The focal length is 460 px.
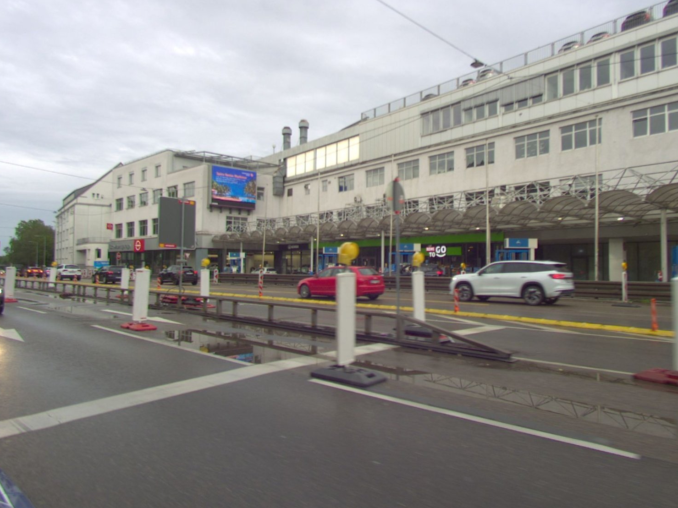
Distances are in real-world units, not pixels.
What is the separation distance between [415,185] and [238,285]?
18607mm

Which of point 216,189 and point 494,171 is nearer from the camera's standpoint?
point 494,171

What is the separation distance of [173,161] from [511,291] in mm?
55600

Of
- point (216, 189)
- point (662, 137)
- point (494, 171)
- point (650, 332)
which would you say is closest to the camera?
point (650, 332)

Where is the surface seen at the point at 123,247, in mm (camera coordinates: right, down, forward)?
(-32068, -942, 69260)

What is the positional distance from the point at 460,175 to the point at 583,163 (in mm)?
10452

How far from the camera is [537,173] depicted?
33.9 metres

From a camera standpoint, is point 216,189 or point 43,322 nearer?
point 43,322

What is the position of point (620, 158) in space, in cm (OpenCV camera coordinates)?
(1853, -609, 2943)

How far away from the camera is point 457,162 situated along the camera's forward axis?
39594 millimetres

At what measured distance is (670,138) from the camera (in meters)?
27.3

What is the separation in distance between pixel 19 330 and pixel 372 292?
1090 centimetres

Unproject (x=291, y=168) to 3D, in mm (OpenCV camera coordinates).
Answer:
(-6193, -10965, 60386)

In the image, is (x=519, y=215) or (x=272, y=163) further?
(x=272, y=163)

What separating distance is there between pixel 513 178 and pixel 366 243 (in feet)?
56.0

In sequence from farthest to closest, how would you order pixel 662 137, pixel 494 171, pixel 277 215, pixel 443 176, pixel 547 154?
pixel 277 215 > pixel 443 176 > pixel 494 171 > pixel 547 154 > pixel 662 137

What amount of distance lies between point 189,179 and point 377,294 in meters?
46.1

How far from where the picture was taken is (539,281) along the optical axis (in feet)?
53.1

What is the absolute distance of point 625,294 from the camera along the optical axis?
19.3 meters

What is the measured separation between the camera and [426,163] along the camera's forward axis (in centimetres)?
4239

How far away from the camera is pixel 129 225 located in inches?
2715

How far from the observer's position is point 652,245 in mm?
32832

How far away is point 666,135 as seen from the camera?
27.5m
